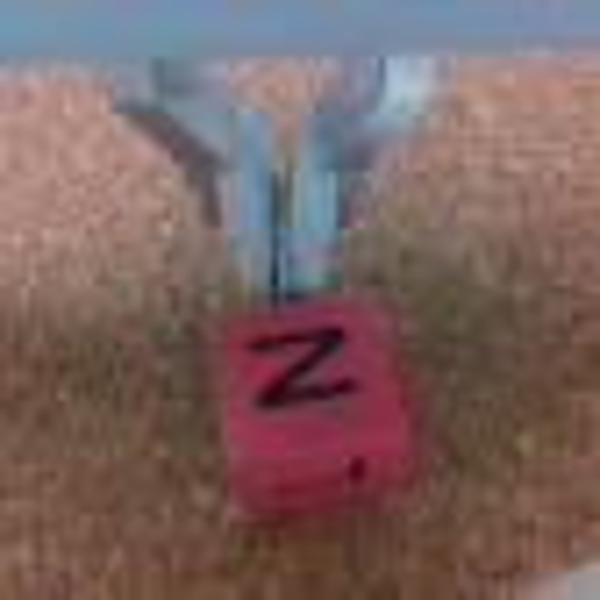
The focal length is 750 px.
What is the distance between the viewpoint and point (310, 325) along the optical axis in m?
0.157

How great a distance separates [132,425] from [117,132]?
98mm

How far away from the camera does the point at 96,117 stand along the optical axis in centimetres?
23.4

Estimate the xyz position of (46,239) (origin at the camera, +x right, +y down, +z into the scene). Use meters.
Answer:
(-0.073, -0.017, 0.210)

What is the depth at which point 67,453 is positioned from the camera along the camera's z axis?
17.7 cm

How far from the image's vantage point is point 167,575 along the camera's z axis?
0.162m

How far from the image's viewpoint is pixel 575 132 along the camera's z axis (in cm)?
22.7

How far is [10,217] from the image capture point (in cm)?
21.4

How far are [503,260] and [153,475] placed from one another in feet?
0.348

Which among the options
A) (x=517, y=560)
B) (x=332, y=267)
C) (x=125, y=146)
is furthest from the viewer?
(x=125, y=146)

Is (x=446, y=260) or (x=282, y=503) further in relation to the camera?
(x=446, y=260)

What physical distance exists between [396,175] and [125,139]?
0.083 m

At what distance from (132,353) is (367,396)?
71 mm

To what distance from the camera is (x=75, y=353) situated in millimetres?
191

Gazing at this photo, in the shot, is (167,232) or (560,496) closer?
(560,496)

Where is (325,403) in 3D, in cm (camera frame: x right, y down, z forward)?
(0.3, 2.0, 14.7)

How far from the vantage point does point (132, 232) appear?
0.211 meters

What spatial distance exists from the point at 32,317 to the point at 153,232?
0.040m

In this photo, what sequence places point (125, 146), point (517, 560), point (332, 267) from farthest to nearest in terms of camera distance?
1. point (125, 146)
2. point (332, 267)
3. point (517, 560)

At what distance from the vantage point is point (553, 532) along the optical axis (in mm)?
165

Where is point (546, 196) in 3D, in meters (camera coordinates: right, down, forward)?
(0.068, -0.030, 0.215)

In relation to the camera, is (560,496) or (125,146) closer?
(560,496)

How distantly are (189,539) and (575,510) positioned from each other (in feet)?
0.279
